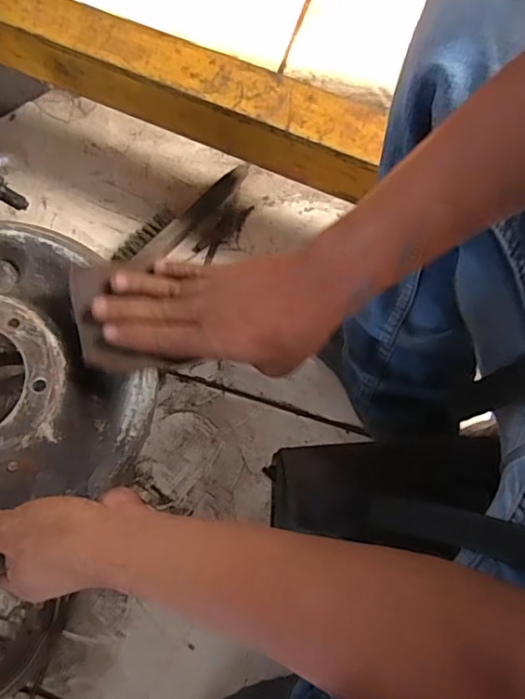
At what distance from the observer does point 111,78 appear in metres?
0.679

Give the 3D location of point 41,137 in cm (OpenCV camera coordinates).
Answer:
(-33.0, -30.4, 83.2)

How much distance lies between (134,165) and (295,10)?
1.185ft

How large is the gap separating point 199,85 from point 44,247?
327mm

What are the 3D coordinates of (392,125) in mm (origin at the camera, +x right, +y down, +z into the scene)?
(106, -184, 506)

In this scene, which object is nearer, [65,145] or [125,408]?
[125,408]

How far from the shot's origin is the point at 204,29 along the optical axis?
92.4 cm

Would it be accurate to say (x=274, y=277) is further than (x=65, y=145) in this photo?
No

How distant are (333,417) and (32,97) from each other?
647mm

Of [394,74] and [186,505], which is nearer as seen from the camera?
[186,505]

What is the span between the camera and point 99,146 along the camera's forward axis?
0.834 meters

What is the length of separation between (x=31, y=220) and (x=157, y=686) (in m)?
0.623

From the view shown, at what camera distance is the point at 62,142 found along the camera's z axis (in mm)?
834

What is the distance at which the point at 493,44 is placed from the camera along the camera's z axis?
379mm

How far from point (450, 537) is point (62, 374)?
287mm

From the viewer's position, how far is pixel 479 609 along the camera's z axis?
257 mm

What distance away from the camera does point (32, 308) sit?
0.415m

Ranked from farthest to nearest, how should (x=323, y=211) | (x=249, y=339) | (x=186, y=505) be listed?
(x=323, y=211)
(x=186, y=505)
(x=249, y=339)

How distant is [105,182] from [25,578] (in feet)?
2.114

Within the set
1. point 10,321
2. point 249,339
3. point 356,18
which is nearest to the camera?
point 249,339

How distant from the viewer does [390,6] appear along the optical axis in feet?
3.069

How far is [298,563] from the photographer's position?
27.8 centimetres

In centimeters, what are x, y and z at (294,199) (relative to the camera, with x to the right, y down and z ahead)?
(3.9, -20.2, 80.9)
